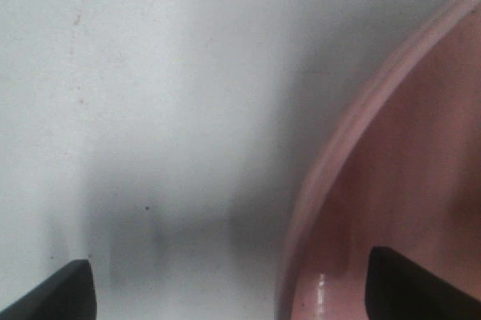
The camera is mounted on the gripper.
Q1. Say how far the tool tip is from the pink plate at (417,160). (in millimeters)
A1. The gap between the jaw tips and the pink plate at (417,160) is about 66 mm.

